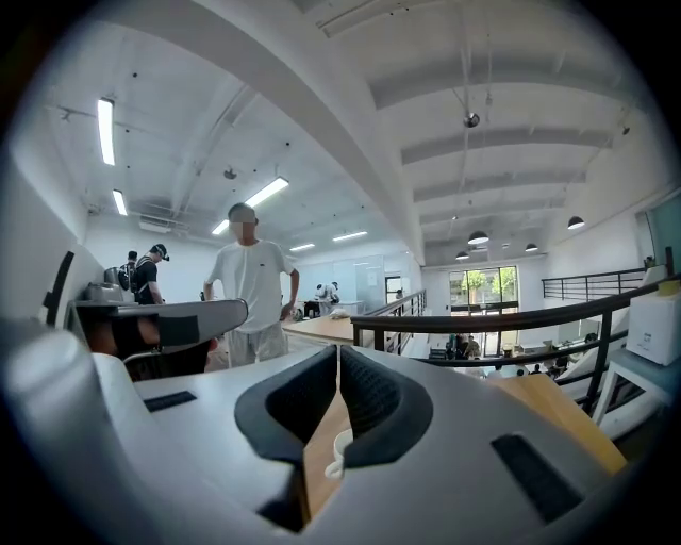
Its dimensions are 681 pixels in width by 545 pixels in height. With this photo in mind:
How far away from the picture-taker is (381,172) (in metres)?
1.48

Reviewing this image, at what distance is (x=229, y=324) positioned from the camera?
116mm

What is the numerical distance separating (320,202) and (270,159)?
202.6cm

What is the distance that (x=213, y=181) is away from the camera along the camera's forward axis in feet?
9.66

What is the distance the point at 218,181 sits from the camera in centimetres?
299.8

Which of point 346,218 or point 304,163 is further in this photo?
point 346,218

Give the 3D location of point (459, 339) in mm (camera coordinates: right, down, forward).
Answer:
(4909, 2896, 5493)

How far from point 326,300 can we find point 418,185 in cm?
401.6

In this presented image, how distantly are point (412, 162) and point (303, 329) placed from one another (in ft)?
11.48

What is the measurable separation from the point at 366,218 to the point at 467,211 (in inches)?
133.75

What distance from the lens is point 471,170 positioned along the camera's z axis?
277.7 centimetres

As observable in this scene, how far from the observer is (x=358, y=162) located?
1164 mm

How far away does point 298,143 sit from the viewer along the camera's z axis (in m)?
2.40

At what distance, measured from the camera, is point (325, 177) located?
343.5cm

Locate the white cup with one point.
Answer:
(339,447)

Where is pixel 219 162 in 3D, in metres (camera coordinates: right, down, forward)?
(-2.446, -2.164, 2.431)

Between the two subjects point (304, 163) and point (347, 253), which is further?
point (347, 253)

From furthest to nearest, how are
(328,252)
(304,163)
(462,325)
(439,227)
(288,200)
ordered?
(328,252)
(439,227)
(288,200)
(304,163)
(462,325)
